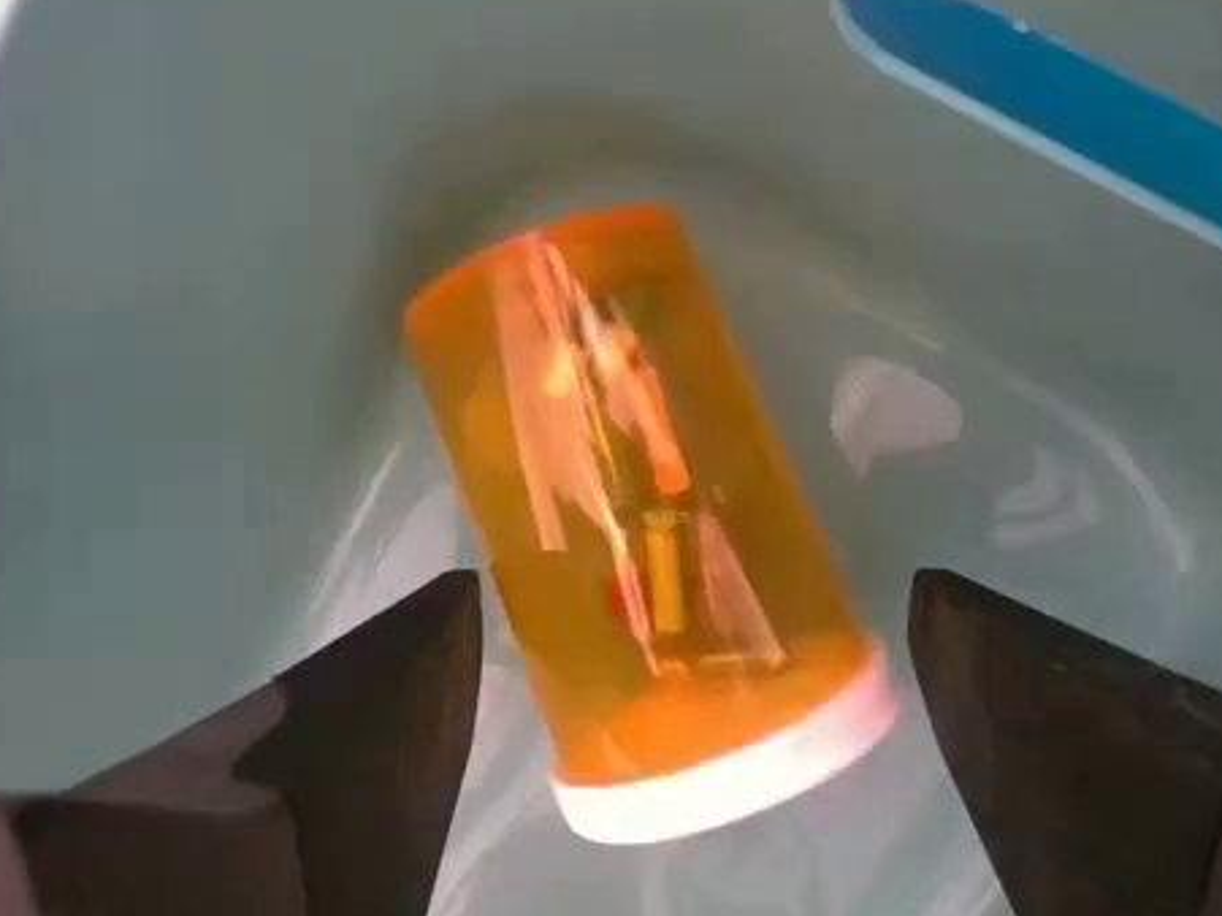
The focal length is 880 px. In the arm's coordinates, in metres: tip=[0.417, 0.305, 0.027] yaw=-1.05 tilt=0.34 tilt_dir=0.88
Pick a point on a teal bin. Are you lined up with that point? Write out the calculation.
Teal bin: pixel (153, 372)
Spot straight below the gripper: (700, 613)
Error right in the picture ≈ -0.050 m
Error up in the picture ≈ 0.029 m
Picture right, in the arm's axes = (cos(yaw), sin(yaw)) = (cos(-1.05), sin(-1.05)) = (0.498, -0.867)
Picture up, in the arm's axes = (-sin(yaw), cos(yaw)) = (0.867, 0.498)
Move = error right × picture right + error up × picture up = -0.050 × (0.498, -0.867) + 0.029 × (0.867, 0.498) = (0.000, 0.058) m
Goal = tip + move = (0.417, 0.305) + (0.000, 0.058) = (0.417, 0.363) m
Distance to move = √(0.000² + 0.058²) = 0.058 m
Lined up (within 0.02 m)? 0.058 ≥ 0.02, so no
